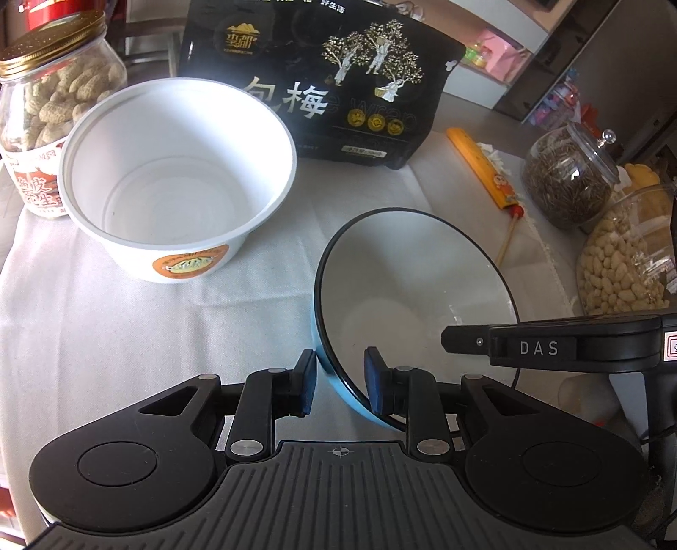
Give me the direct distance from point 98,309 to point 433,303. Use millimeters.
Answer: 232 millimeters
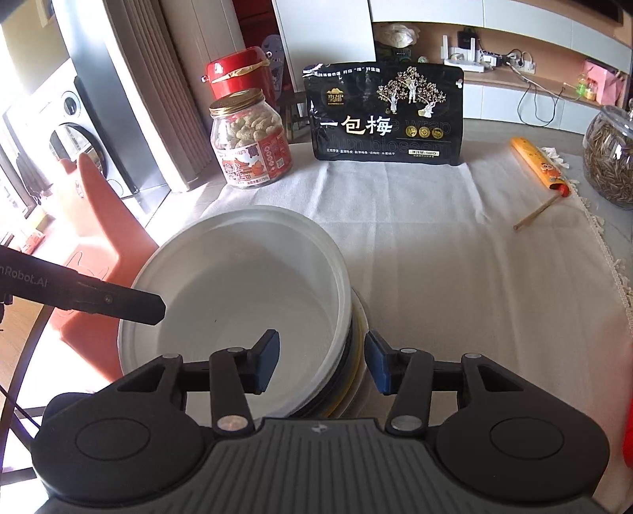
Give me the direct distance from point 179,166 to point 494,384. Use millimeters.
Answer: 1466 millimeters
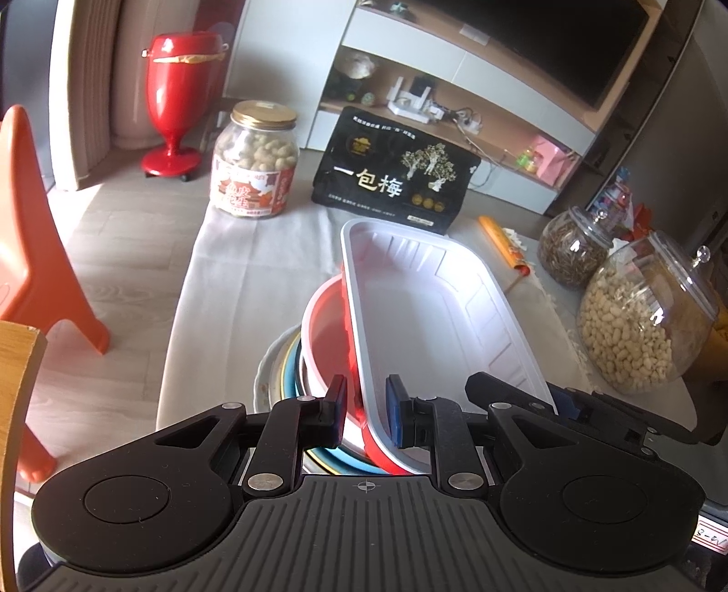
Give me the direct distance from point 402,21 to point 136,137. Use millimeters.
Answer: 1297 millimeters
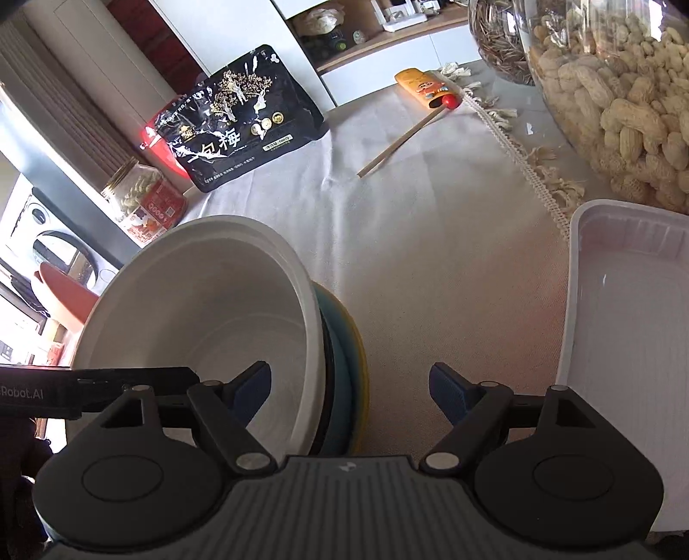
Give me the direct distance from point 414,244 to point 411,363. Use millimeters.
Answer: 95 millimeters
